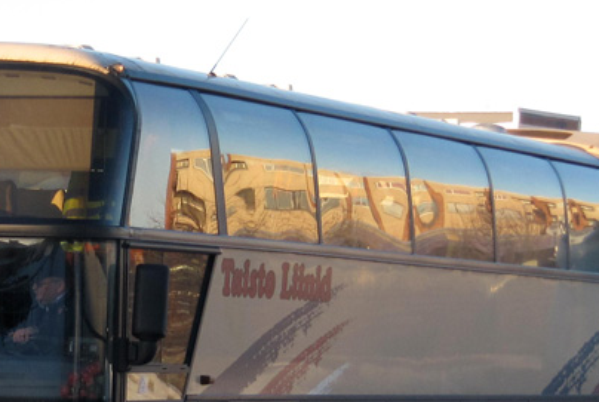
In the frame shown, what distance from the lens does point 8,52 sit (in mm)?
9974

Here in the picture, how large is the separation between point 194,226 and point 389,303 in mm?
2436

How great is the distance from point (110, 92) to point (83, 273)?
103 centimetres

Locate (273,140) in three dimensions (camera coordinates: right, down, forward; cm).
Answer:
(-16, -38, 1145)

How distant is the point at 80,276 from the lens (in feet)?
31.4

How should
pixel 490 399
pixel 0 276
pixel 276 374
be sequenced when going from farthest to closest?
pixel 490 399 → pixel 276 374 → pixel 0 276

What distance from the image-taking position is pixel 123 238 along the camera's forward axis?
9.75 meters

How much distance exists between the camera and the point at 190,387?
10.4m

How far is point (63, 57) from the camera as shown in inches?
392

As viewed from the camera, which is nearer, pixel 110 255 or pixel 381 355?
pixel 110 255

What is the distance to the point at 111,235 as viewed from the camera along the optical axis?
31.7 ft

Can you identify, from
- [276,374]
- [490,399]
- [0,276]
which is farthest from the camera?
[490,399]

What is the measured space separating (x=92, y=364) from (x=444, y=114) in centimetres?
672

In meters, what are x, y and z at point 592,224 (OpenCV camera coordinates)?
(2.48, 0.20, 15.66)

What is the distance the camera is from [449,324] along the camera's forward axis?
43.7 feet

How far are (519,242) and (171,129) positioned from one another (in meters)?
4.80

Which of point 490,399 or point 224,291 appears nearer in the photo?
point 224,291

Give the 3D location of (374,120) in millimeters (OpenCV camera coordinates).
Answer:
(521, -559, 12813)

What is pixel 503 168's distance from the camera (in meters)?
14.4

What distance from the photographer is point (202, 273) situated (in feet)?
34.8

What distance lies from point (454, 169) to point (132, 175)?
4.24m

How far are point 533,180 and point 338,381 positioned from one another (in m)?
3.51

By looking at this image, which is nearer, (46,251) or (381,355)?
(46,251)
